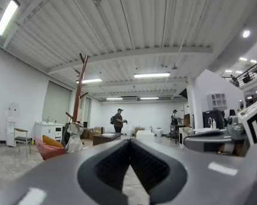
| depth at the stand @ 79,93 | 2 feet |
| true distance the stand @ 79,93 to the point at 135,71 | 9 feet |
| farther from lens, the point at 163,21 or the point at 135,71 | the point at 135,71 |
| Euclidean distance the point at 137,128 to the point at 163,21 | 18 feet |
| the point at 79,46 / the point at 203,97 distance | 15 feet |
| far object the point at 70,96 vs the point at 137,128 | the point at 137,128 |
| the point at 203,97 camera depth | 10 feet |
| the point at 79,46 depth (from camera) | 6 feet |
